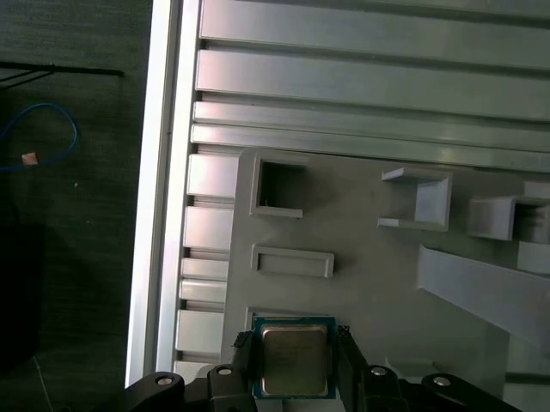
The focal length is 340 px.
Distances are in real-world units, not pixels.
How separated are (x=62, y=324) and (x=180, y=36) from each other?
1159 millimetres

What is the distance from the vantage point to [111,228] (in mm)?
1099

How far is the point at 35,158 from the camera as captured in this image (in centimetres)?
109.6

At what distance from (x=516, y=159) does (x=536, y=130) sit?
0.03 m

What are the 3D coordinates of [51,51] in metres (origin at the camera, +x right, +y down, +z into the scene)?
(-0.733, -0.518, 1.097)

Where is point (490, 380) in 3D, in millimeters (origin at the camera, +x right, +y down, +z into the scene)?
(165, 131, 258)

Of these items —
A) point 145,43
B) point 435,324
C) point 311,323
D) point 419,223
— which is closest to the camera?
point 311,323

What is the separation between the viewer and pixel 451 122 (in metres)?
0.26

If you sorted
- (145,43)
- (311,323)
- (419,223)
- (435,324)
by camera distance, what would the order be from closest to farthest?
(311,323) < (419,223) < (435,324) < (145,43)

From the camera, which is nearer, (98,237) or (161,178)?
(161,178)

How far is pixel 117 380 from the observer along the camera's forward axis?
1096mm

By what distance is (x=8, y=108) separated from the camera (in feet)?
3.59

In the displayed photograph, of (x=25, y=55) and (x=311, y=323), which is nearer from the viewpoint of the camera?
(x=311, y=323)

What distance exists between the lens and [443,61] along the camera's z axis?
0.26 metres

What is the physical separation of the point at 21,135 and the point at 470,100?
1.30m

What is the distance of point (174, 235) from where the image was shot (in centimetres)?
25.9

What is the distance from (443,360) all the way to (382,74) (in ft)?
0.74

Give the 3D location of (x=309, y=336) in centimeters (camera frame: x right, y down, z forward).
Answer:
(1.5, 5.5, 14.8)

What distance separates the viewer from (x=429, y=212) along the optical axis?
234mm

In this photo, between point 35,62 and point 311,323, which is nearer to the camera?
point 311,323

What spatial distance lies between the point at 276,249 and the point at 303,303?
1.88 inches

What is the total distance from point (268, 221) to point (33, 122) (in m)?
1.19

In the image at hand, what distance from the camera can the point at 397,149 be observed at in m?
0.26
